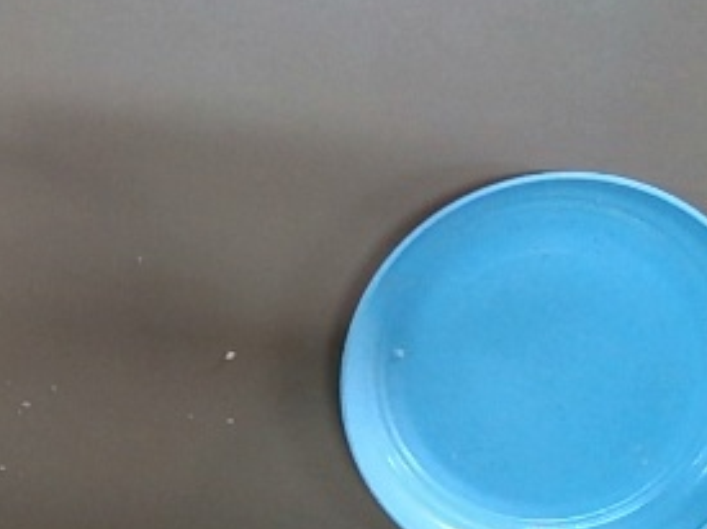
**what's the real distance the round blue plate at <564, 376> to the surface at <147, 191>
Use cm. Number only.**
21.5

**Estimate depth: the surface at <502, 283>. Use cm. Number only.**
47.5

**Is the round blue plate at <564, 376> less than 68 cm away from where the picture was taken? Answer yes or no.**
yes

**Camera distance of the surface at <510, 491>? Use cm. Number only.**
50.1

**is the surface at <140, 437> closer than 80 cm to the camera
Answer yes or no.**
yes

**Guess how far the surface at <170, 219> is from the lens. Use cm. Number only.**
46.2

